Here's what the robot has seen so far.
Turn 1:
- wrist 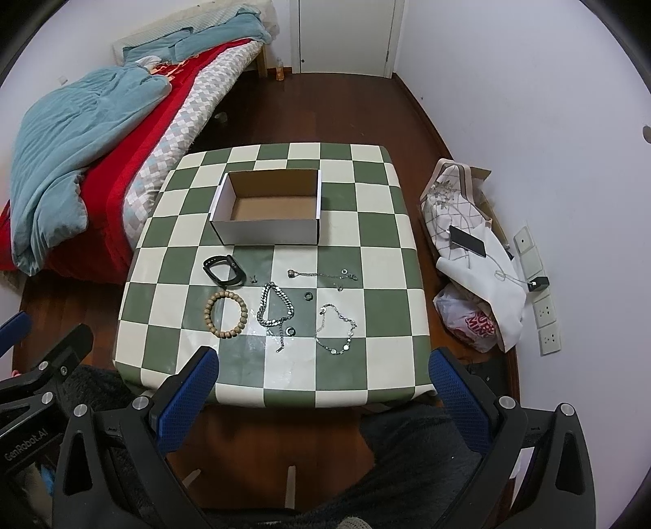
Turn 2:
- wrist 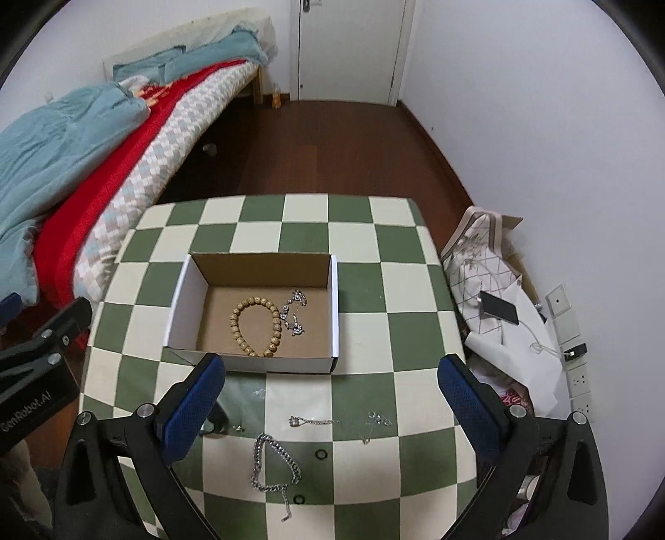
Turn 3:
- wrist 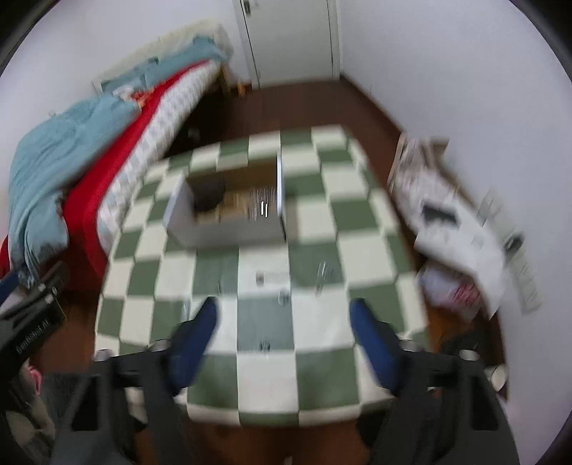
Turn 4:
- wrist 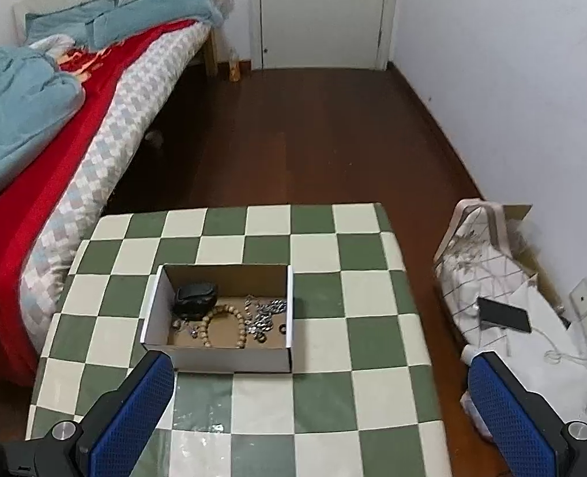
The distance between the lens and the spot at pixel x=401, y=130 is 170.0 cm.
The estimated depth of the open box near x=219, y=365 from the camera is 41.5 cm.
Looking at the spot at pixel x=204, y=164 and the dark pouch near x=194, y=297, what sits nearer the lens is the dark pouch near x=194, y=297.
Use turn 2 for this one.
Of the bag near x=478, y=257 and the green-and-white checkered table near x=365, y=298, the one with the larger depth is the bag.
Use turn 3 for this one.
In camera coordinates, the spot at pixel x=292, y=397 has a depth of 22.4 cm.
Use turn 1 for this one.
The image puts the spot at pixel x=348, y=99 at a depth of 152.5 cm.
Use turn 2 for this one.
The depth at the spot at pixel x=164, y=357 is 27.7 cm.
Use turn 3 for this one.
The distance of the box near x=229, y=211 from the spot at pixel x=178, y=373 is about 34.5 cm.
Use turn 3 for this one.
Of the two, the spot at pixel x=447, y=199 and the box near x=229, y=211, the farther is the spot at pixel x=447, y=199.
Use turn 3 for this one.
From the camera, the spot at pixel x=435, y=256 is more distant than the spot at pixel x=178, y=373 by 47.9 cm.
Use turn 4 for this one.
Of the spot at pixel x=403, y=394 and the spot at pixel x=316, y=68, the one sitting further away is the spot at pixel x=316, y=68.
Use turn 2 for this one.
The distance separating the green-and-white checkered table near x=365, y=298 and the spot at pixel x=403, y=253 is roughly 10.6 cm.
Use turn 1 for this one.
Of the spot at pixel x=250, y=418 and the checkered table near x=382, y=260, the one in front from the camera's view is the checkered table near x=382, y=260.
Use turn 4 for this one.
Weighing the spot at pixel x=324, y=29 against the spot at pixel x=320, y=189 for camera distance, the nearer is the spot at pixel x=320, y=189.
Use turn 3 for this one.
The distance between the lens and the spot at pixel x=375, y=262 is 30.5 cm.
